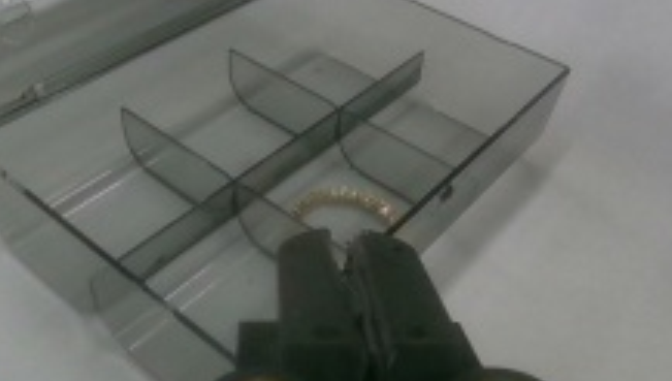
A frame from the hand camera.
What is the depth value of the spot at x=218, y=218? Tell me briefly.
The spot at x=218, y=218 sits 22.8cm from the camera.
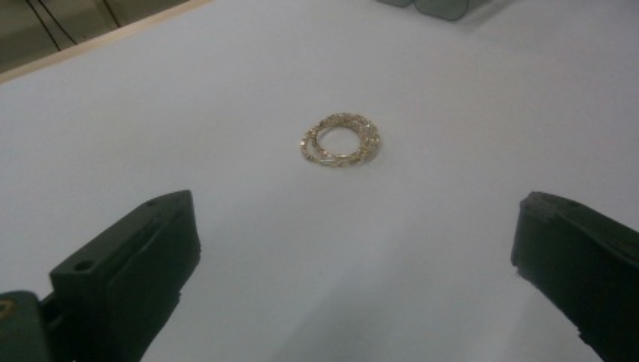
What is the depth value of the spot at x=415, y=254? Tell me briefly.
The spot at x=415, y=254 sits 16.2cm from the camera.
